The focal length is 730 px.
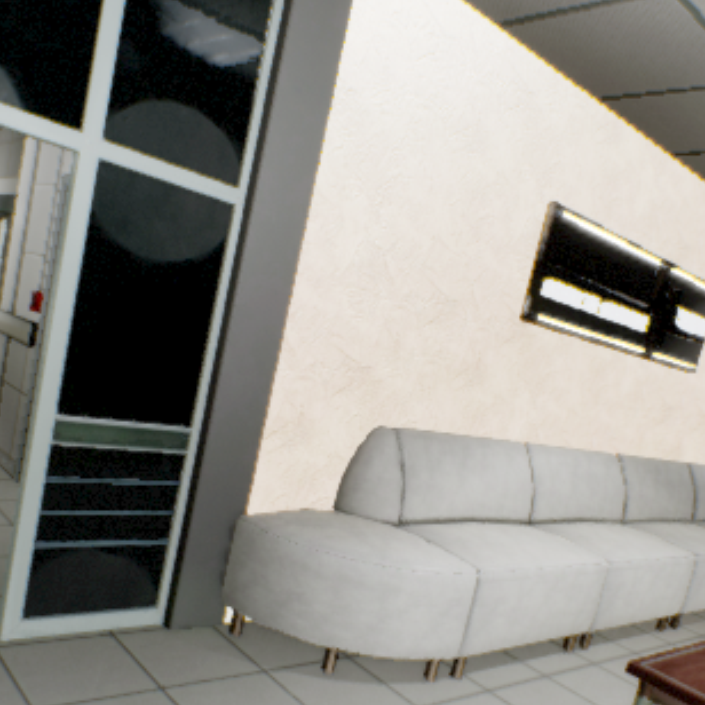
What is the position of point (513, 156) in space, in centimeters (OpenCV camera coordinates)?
(94, -110, 440)

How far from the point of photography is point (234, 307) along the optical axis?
10.9 ft

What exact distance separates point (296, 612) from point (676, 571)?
2.89 m

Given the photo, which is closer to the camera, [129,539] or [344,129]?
[129,539]

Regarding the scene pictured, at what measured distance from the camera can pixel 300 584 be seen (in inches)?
126

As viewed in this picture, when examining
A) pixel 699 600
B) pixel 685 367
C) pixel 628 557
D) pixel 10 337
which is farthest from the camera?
pixel 685 367

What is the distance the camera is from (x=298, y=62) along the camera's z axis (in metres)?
3.37

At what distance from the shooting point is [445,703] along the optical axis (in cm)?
318

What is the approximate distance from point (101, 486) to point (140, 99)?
1594 millimetres

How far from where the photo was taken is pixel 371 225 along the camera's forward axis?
380 centimetres

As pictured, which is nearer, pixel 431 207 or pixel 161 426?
pixel 161 426

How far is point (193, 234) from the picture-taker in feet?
10.7

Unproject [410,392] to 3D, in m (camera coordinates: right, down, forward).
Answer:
(0.34, 0.25, 4.17)

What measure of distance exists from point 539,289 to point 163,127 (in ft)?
8.31

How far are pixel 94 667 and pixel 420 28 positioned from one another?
3304mm

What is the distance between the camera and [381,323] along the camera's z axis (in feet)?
12.9

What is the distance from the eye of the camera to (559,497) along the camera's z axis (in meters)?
4.81

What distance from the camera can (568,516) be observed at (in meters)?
4.89

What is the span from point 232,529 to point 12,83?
205 cm

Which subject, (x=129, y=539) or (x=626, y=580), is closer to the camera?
(x=129, y=539)

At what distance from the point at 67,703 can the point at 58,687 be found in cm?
12

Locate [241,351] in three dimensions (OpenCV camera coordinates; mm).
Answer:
(-505, 16, 3387)

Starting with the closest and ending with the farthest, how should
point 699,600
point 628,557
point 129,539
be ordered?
point 129,539, point 628,557, point 699,600
